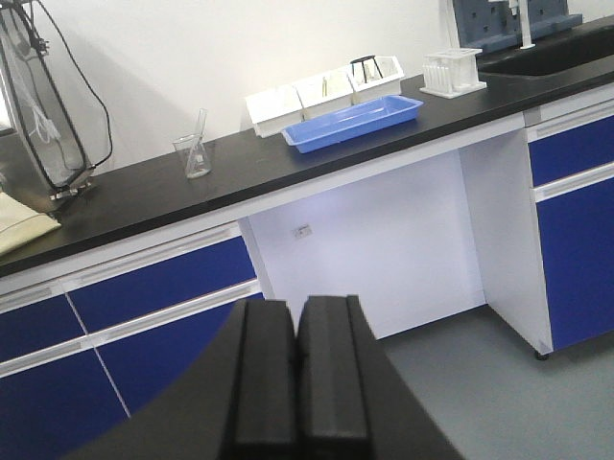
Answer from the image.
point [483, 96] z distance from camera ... 3.7 ft
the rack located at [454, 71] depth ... 4.0 ft
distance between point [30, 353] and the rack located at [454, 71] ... 3.9 ft
